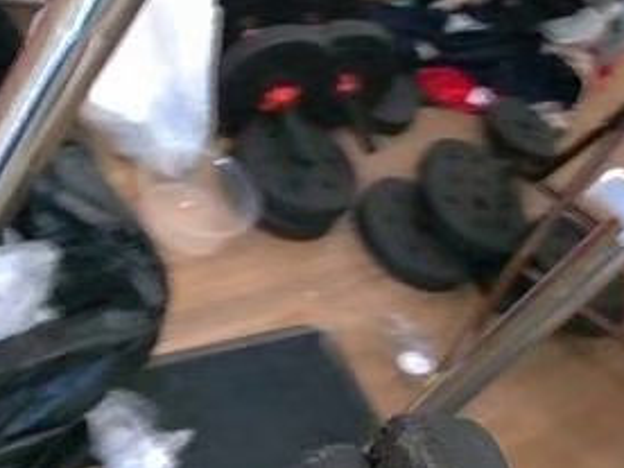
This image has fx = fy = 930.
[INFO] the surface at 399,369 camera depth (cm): 118.9
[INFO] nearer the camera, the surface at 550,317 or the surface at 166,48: surface at 550,317
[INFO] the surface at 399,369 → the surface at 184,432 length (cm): 38.1
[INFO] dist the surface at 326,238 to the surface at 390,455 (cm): 119.8
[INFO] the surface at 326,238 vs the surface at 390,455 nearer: surface at 390,455
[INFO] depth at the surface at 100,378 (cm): 81.6
